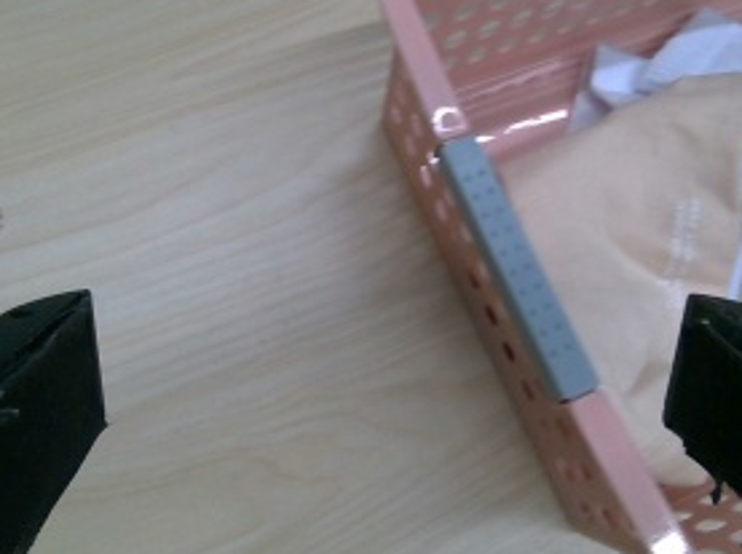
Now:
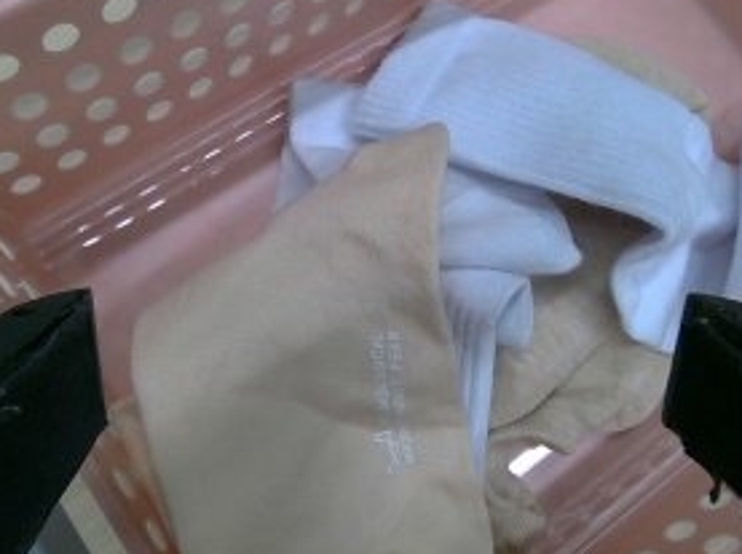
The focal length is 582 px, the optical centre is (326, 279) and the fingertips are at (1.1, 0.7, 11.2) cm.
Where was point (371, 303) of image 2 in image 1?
[682, 176]
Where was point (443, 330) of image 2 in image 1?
[736, 200]
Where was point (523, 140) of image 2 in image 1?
out of view
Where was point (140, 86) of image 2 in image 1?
[517, 20]
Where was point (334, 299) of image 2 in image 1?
[654, 170]
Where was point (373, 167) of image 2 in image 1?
[694, 87]
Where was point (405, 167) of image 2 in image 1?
[722, 88]
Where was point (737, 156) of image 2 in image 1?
out of view
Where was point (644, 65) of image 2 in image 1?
out of view
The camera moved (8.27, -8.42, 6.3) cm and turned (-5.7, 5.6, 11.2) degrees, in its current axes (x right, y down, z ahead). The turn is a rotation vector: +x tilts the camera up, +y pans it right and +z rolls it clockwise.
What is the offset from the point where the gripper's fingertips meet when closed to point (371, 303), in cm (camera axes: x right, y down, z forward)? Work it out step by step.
In image 1: (682, 176)
Lens distortion: small
Without the rotation = (682, 176) rotated by (5.7, -5.6, -11.2) degrees = (586, 61)
Disparity in y = 61 − 303 = -242 px
Pixels from centre = 61 − 279 = -218 px
Depth = (focal length × move down − pixels from centre × move ahead) ÷ disparity = (582 × (-8.42) − (-218) × 6.3) ÷ (-242) = (-4900.44 − (-1373.4)) ÷ (-242) = -3527.04 ÷ (-242) = 14.6 cm
Right of the camera = (x − centre x) × depth ÷ focal length = (371 − 326) × 14.6 ÷ 582 = 1.1 cm
Down from the camera = (y − centre y) × depth ÷ focal length = (303 − 279) × 14.6 ÷ 582 = 0.6 cm
Offset = (right, down, depth) − fingertips = (1.1, 0.6, 14.6) − (1.1, 0.7, 11.2) = (0.0, -0.1, 3.4) cm
If I closed now, would that point be between the fingertips? no
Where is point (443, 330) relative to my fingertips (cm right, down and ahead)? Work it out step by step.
In image 1: (736, 200)
Lens distortion: small
Without the rotation = (736, 200) rotated by (5.7, -5.6, -11.2) degrees = (638, 76)
Disparity in y = 76 − 330 = -254 px
Pixels from centre = 76 − 279 = -203 px
Depth = (focal length × move down − pixels from centre × move ahead) ÷ disparity = (582 × (-8.42) − (-203) × 6.3) ÷ (-254) = (-4900.44 − (-1278.9)) ÷ (-254) = -3621.54 ÷ (-254) = 14.3 cm
Right of the camera = (x − centre x) × depth ÷ focal length = (443 − 326) × 14.3 ÷ 582 = 2.9 cm
Down from the camera = (y − centre y) × depth ÷ focal length = (330 − 279) × 14.3 ÷ 582 = 1.3 cm
Offset = (right, down, depth) − fingertips = (2.9, 1.3, 14.3) − (1.1, 0.7, 11.2) = (1.8, 0.6, 3.1) cm
If I closed now, would that point be between the fingertips? no
